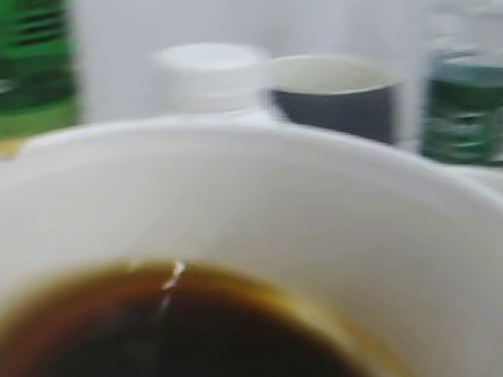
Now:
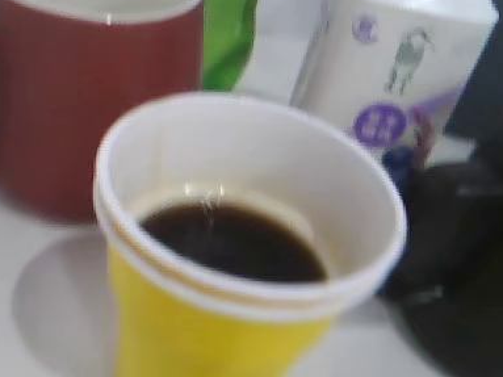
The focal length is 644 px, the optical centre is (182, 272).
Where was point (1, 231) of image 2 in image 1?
out of view
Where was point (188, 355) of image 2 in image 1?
out of view
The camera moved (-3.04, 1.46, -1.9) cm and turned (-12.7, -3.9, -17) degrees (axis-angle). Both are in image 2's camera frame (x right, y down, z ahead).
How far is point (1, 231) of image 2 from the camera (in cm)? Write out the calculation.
In image 1: out of view, so can't triangulate
Estimated depth ~ 24.0 cm
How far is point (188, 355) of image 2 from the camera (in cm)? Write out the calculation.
In image 1: out of view, so can't triangulate
Estimated depth ~ 14.9 cm
